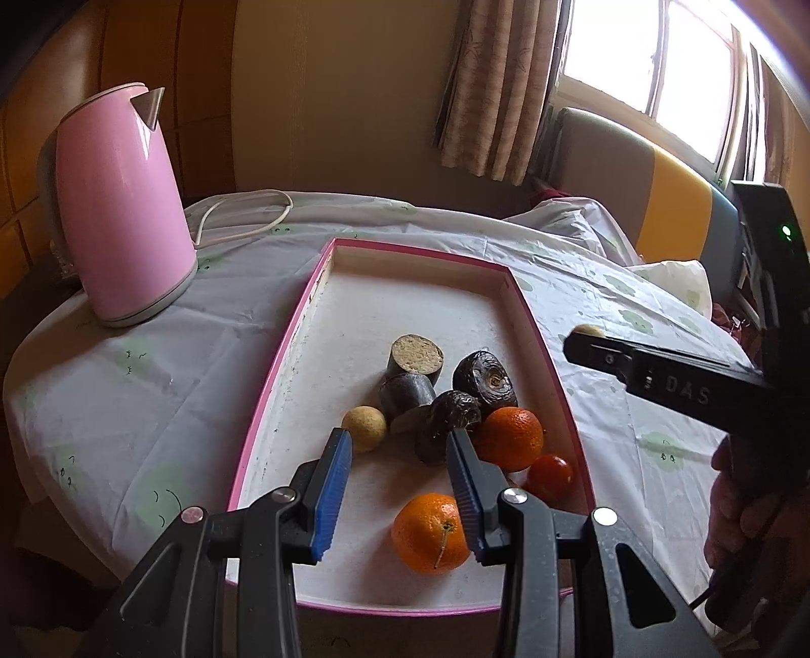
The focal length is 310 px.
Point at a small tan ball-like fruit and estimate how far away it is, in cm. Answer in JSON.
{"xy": [363, 428], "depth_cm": 16.3}
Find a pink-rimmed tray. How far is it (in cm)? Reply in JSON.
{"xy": [284, 370], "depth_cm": 19.1}
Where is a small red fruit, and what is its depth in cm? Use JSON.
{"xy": [550, 476], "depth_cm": 15.6}
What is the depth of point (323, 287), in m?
0.279
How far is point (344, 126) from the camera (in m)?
1.062
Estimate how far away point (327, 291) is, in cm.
27.8
